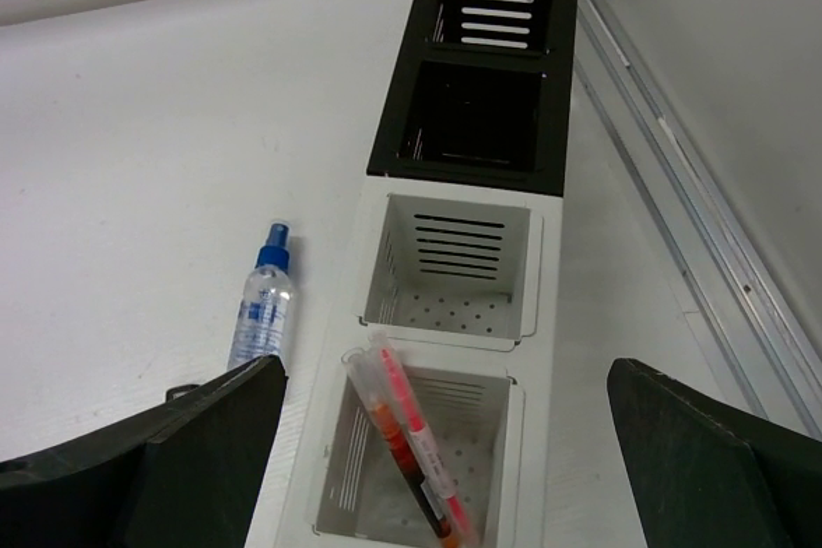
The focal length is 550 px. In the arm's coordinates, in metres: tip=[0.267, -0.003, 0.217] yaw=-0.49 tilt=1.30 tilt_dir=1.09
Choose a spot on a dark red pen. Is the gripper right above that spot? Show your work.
Dark red pen: at (406, 460)
Going straight down, the gripper lands at: (451, 470)
Error right in the image ~ -0.020 m
Error up in the image ~ -0.004 m
Image right, in the arm's axes = (cos(yaw), sin(yaw)) = (cos(-0.49), sin(-0.49)) = (0.882, -0.471)
Image up, in the arm's axes = (-sin(yaw), cos(yaw)) = (0.471, 0.882)
Move = error right * image right + error up * image up = -0.020 * (0.882, -0.471) + (-0.004) * (0.471, 0.882) = (-0.020, 0.006) m
New position = tip + move = (0.267, -0.003) + (-0.020, 0.006) = (0.247, 0.003) m
Distance to move = sqrt((-0.020)**2 + 0.006**2) = 0.021 m
Lined up (within 0.02 m)? 0.021 >= 0.02, so no
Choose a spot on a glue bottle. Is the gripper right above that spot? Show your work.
Glue bottle: at (263, 309)
Going straight down, the gripper lands at: (451, 470)
Error right in the image ~ -0.128 m
Error up in the image ~ 0.106 m
Image right, in the arm's axes = (cos(yaw), sin(yaw)) = (cos(-0.49), sin(-0.49)) = (0.882, -0.471)
Image up, in the arm's axes = (-sin(yaw), cos(yaw)) = (0.471, 0.882)
Move = error right * image right + error up * image up = -0.128 * (0.882, -0.471) + 0.106 * (0.471, 0.882) = (-0.063, 0.154) m
New position = tip + move = (0.267, -0.003) + (-0.063, 0.154) = (0.204, 0.151) m
Distance to move = sqrt((-0.063)**2 + 0.154**2) = 0.166 m
Lined up (within 0.02 m)? 0.166 >= 0.02, so no
